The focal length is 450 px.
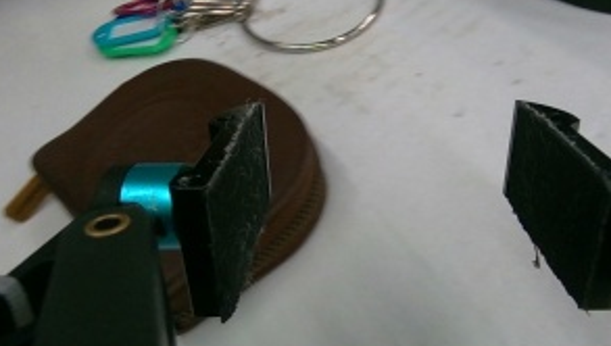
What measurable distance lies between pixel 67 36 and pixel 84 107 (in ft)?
0.255

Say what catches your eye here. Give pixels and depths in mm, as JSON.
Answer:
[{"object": "pouch", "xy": [169, 119], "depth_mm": 183}]

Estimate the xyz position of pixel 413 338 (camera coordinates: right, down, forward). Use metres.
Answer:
(0.034, 0.052, 0.140)

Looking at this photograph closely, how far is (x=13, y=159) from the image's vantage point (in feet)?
0.770

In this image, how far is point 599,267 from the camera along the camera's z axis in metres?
0.073

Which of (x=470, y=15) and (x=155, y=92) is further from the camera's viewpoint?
(x=470, y=15)

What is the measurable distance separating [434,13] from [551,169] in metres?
0.174

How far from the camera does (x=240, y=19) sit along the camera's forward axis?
10.48 inches

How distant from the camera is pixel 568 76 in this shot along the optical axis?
0.189m

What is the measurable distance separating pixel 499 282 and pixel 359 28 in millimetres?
152

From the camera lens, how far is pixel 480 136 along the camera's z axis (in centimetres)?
18.0

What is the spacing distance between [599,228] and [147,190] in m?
0.080

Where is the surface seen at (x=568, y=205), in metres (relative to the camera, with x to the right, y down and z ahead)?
(0.049, 0.006, 0.080)

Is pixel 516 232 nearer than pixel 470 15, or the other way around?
pixel 516 232

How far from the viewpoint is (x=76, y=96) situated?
255mm

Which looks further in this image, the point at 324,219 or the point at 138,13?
the point at 138,13

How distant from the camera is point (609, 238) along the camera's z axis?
0.070 metres

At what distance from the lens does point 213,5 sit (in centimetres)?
27.3
